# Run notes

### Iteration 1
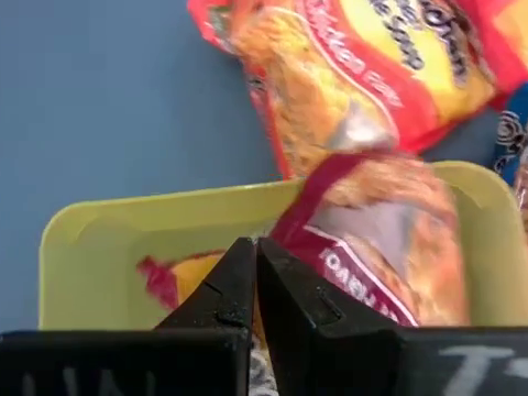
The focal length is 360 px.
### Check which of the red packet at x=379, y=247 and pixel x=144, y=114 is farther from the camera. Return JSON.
{"result": "pixel x=144, y=114"}


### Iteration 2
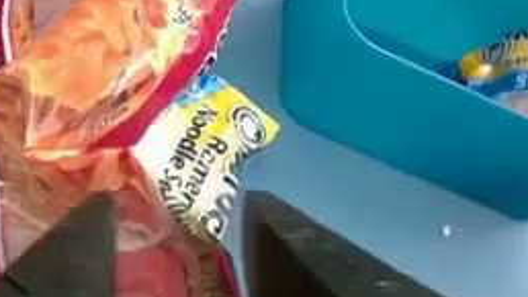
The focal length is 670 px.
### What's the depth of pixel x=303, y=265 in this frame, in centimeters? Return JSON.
{"result_cm": 8.1}

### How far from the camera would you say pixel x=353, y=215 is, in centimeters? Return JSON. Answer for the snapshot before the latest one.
{"result_cm": 11.7}


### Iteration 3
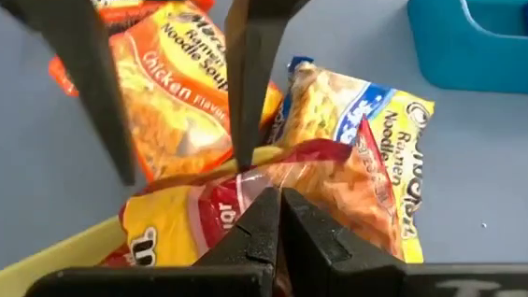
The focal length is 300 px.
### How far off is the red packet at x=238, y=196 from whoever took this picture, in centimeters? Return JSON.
{"result_cm": 11.1}

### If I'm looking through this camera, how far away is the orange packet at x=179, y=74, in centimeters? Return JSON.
{"result_cm": 19.8}

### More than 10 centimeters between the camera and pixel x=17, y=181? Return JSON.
{"result": true}

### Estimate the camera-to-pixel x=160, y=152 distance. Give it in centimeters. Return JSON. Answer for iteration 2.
{"result_cm": 25.2}

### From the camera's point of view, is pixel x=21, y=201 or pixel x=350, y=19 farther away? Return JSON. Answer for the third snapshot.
{"result": "pixel x=350, y=19"}

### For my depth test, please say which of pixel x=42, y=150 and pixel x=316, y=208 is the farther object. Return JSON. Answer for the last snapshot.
{"result": "pixel x=42, y=150"}

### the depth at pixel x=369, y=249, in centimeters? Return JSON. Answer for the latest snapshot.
{"result_cm": 6.5}

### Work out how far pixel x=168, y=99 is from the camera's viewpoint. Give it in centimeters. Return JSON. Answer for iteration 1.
{"result_cm": 22.0}

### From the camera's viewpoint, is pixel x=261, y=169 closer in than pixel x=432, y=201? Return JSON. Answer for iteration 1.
{"result": false}

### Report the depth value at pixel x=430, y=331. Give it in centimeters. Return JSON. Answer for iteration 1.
{"result_cm": 3.9}

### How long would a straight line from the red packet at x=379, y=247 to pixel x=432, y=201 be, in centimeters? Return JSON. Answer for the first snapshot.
{"result_cm": 2.9}

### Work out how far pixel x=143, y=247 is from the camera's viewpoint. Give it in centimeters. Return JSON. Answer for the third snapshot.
{"result_cm": 11.4}

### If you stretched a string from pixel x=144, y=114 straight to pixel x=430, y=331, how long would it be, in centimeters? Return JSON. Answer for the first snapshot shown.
{"result_cm": 21.4}

